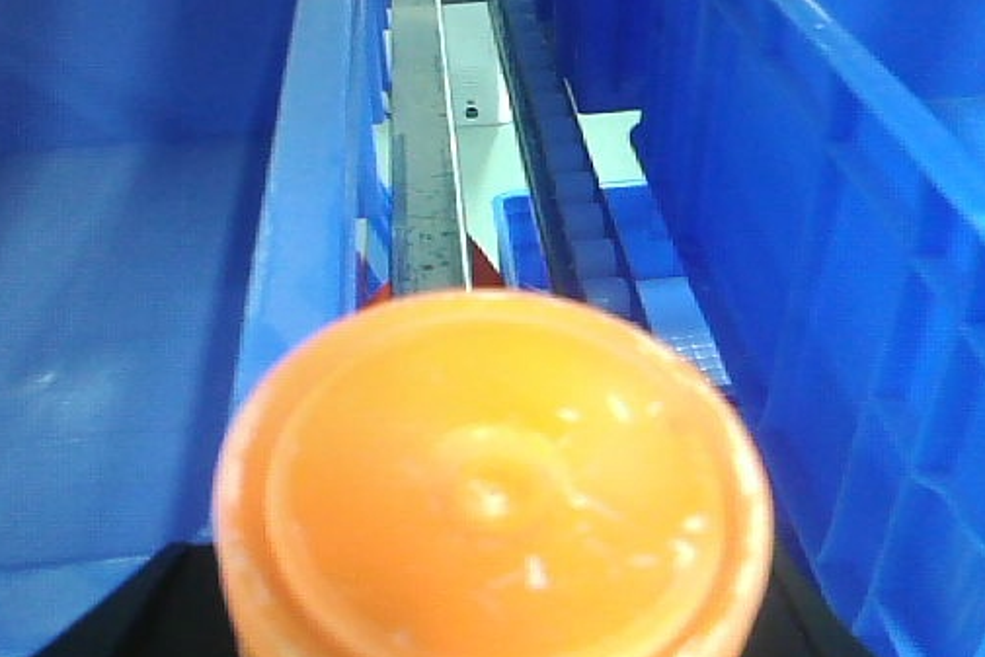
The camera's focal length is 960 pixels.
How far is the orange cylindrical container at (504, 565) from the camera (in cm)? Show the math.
True span: about 4.3 cm
Endpoints: (221, 565), (767, 565)
Span in the image = 767 - 221 = 546 px
Depth = focal length * true span / span in the image = 960 * 4.3 / 546 = 7.6 cm
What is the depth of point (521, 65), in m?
0.635
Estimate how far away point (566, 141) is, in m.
0.552
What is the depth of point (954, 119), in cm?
56.9
